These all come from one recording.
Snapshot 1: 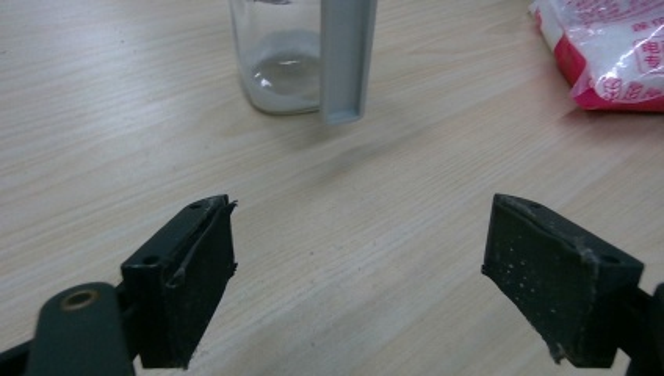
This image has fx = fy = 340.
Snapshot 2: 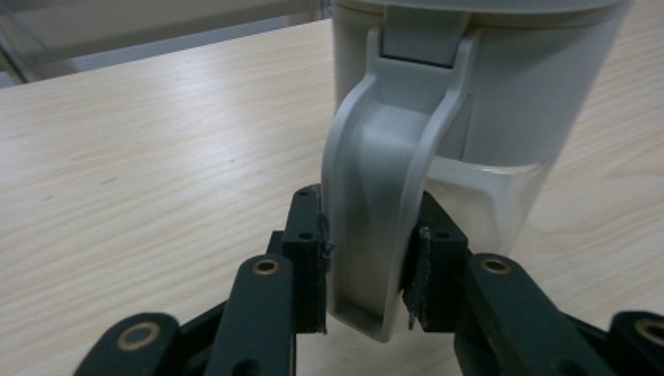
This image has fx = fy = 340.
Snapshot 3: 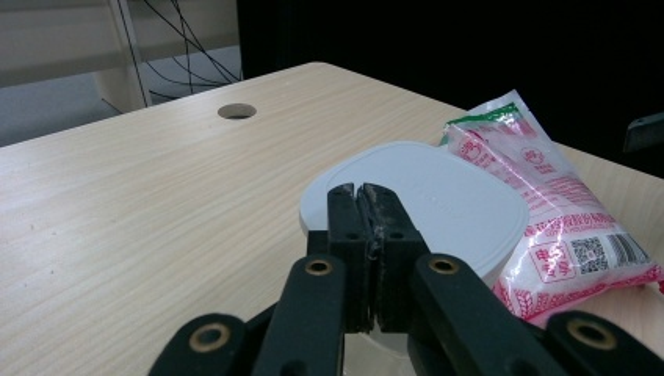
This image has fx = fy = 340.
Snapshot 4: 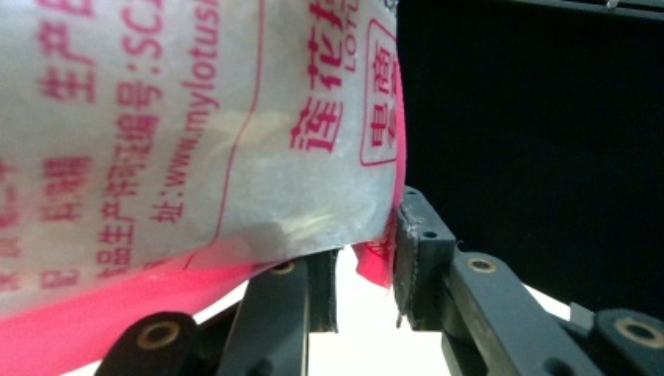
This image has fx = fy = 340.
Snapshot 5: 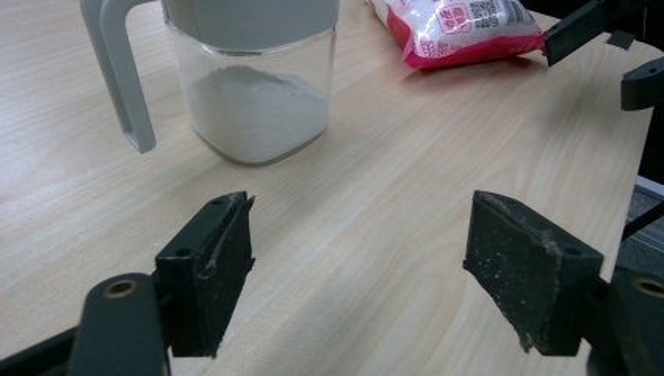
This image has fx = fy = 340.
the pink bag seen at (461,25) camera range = 0.257 m.
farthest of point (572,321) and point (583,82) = Point (583,82).
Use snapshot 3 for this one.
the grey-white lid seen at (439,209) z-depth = 0.120 m.
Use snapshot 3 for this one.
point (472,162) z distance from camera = 0.305 m.
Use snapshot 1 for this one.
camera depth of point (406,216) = 0.161 m.
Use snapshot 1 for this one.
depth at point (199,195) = 0.159 m.
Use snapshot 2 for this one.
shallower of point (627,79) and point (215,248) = Point (215,248).
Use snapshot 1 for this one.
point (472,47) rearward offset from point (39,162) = 0.123 m.
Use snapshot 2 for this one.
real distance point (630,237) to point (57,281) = 0.260 m.
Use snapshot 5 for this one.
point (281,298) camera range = 0.138 m.
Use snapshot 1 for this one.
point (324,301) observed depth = 0.131 m.
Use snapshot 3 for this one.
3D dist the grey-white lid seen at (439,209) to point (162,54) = 1.702 m.
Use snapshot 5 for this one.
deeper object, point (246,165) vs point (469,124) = Point (469,124).
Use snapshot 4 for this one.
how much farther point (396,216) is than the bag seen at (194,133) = 0.037 m.
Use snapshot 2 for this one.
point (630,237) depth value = 0.155 m.
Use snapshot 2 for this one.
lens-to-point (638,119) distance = 0.225 m.
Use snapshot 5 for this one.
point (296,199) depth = 0.175 m.
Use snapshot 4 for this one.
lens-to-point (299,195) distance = 0.066 m.
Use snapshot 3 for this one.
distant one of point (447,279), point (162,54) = Point (162,54).
